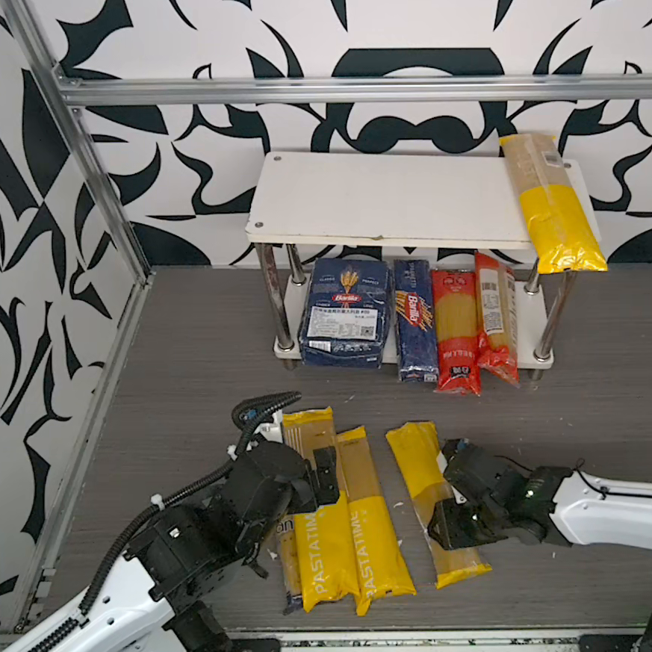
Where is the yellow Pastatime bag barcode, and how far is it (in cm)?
(560, 227), 77.2 cm
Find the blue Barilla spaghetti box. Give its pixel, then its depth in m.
(413, 285), 1.066 m
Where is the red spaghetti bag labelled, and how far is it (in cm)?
(495, 289), 105.3 cm
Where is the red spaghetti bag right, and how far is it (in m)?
(456, 328), 1.016 m
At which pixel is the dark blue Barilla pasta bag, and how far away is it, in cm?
(344, 300), 99.6 cm
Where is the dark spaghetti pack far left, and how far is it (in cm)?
(290, 547), 82.6 cm
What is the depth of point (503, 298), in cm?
104.6
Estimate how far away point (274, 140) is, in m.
1.047
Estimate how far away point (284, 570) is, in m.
0.814
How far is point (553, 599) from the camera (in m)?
0.812
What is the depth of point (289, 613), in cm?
78.6
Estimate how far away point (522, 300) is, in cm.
110.5
